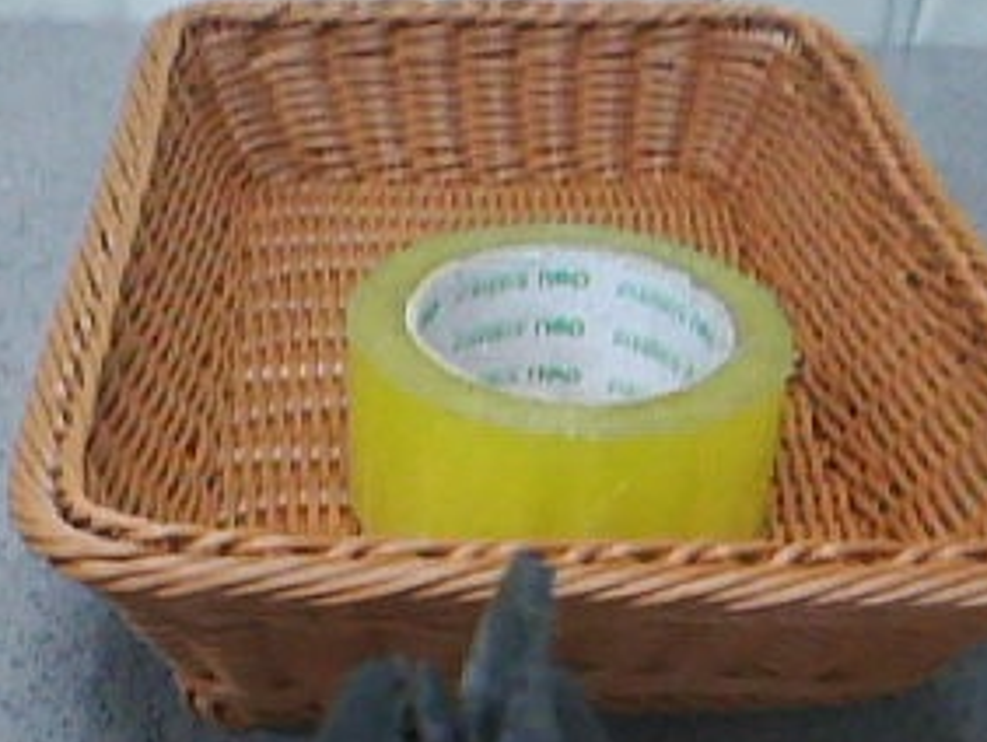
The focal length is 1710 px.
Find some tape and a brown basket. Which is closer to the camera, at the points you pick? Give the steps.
Tape: at (547, 442), depth ≈ 37.7 cm
Brown basket: at (967, 495), depth ≈ 41.8 cm
Comparison: 37.7 < 41.8
Closer to the camera: tape
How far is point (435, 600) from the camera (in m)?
0.33
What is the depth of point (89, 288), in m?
0.42
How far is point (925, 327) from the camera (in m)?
0.46
